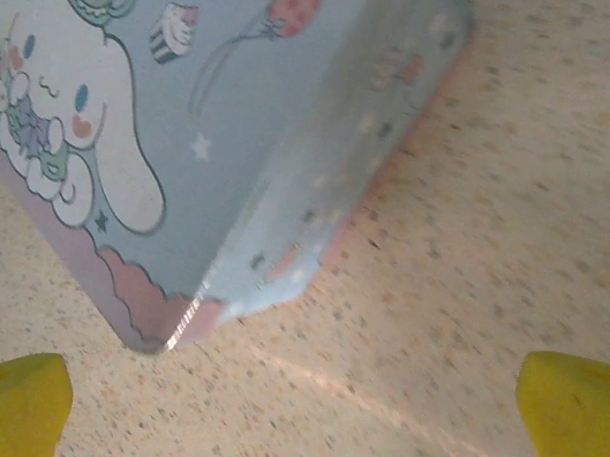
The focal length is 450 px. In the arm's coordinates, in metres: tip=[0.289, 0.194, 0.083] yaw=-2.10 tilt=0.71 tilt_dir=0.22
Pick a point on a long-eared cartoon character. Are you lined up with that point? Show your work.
Long-eared cartoon character: pixel (72, 92)
Spot straight below the gripper: (400, 314)
Gap right in the picture ≈ -0.072 m
Gap up in the picture ≈ 0.070 m
Picture right, in the arm's axes = (cos(yaw), sin(yaw)) = (cos(-2.10), sin(-2.10)) = (-0.505, -0.863)
Picture up, in the arm's axes = (-sin(yaw), cos(yaw)) = (0.863, -0.505)
Move = gap right * picture right + gap up * picture up = -0.072 * (-0.505, -0.863) + 0.070 * (0.863, -0.505) = (0.097, 0.027) m
Target = tip + move = (0.289, 0.194) + (0.097, 0.027) = (0.386, 0.221) m
Length of the move = sqrt(0.097^2 + 0.027^2) = 0.101 m
Lined up (within 0.02 m)? 0.101 >= 0.02, so no
